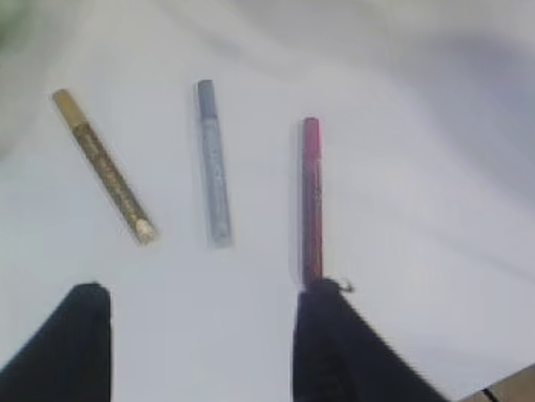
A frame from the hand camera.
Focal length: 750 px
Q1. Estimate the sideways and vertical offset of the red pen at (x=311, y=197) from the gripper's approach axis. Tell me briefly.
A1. It's 8 centimeters to the right and 16 centimeters down.

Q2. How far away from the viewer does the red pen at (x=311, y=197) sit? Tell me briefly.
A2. Roughly 54 centimeters.

